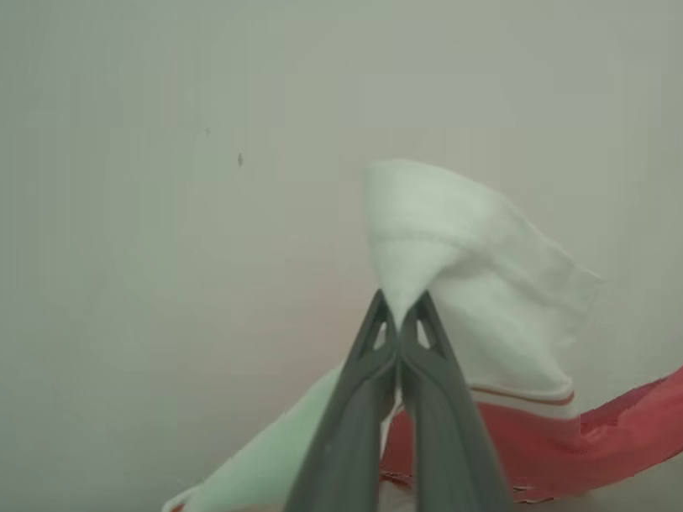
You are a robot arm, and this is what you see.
<question>Camera distance of the pale wall near (107, 177) in metres? Tell me briefly.</question>
<answer>0.326 meters, roughly.</answer>
<question>Which of the spot at pixel (148, 219) or the spot at pixel (458, 83) is the shorter distance from the camera? Answer in a sentence.</question>
<answer>The spot at pixel (148, 219) is in front.</answer>
<question>How much greater is the camera distance to the spot at pixel (551, 38) than to the spot at pixel (159, 264) in metres? Tell me briefly.</question>
<answer>About 0.090 meters.</answer>
<question>Are the camera and the spot at pixel (133, 258) more than 0.5 meters apart?</question>
<answer>Nope.</answer>
